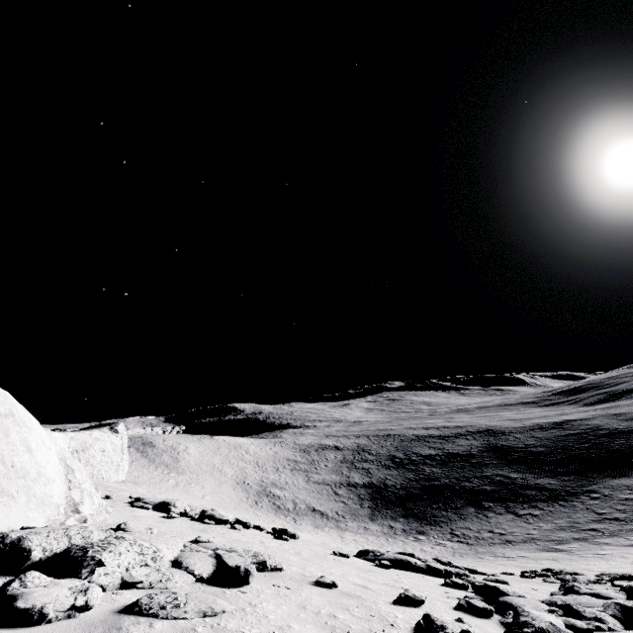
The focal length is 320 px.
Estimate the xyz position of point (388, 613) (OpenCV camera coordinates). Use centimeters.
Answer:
(114, 472, 503)

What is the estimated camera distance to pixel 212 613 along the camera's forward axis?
150 inches

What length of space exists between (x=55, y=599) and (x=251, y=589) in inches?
117

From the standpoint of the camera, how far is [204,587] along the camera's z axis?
15.8 ft

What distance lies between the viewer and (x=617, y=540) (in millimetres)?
27641

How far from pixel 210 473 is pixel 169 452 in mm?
10830

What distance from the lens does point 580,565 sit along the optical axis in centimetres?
2275

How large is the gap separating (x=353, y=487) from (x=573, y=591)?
194 feet

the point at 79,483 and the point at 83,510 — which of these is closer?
the point at 83,510

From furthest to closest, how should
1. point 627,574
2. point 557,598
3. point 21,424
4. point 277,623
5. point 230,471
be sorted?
1. point 230,471
2. point 627,574
3. point 21,424
4. point 557,598
5. point 277,623

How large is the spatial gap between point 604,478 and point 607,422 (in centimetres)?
3240

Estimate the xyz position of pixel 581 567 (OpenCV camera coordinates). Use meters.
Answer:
(18.36, 17.40, 21.97)

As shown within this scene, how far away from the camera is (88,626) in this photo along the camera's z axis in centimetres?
312

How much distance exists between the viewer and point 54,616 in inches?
121

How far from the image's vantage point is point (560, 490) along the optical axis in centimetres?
4544

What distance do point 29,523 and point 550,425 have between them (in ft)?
329

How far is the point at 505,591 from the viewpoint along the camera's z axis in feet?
21.2

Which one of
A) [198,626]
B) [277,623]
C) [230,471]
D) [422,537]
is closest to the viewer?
[198,626]

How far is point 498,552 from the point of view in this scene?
31.0 meters

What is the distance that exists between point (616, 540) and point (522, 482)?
2542 cm

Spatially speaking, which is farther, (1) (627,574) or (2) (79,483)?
(1) (627,574)

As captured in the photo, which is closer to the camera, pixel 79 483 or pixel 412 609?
pixel 412 609

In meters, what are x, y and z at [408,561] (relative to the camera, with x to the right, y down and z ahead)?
(3.21, 8.50, 10.99)
